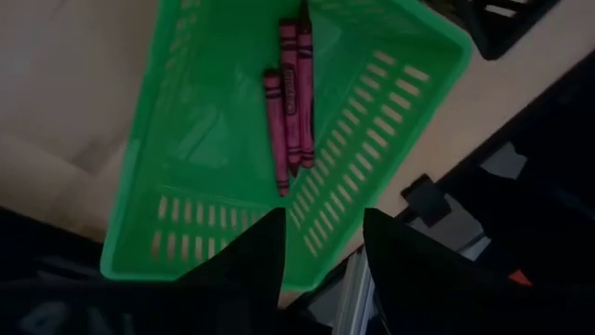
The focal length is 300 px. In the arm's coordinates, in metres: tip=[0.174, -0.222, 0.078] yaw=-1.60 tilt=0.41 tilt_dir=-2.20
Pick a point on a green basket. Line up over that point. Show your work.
Green basket: pixel (232, 159)
Where the gripper would land: (271, 133)
Error right in the image ≈ -0.022 m
Error up in the image ≈ -0.018 m
Image right, in the arm's axes = (cos(yaw), sin(yaw)) = (cos(-1.60), sin(-1.60)) = (-0.029, -1.000)
Image up, in the arm's axes = (-sin(yaw), cos(yaw)) = (1.000, -0.029)
Move = error right · image right + error up · image up = -0.022 · (-0.029, -1.000) + (-0.018) · (1.000, -0.029) = (-0.017, 0.023) m
Goal = tip + move = (0.174, -0.222) + (-0.017, 0.023) = (0.157, -0.199) m
Distance to move = √((-0.017)² + 0.023²) = 0.029 m
Lined up before moving (within 0.02 m)? 0.029 ≥ 0.02, so no
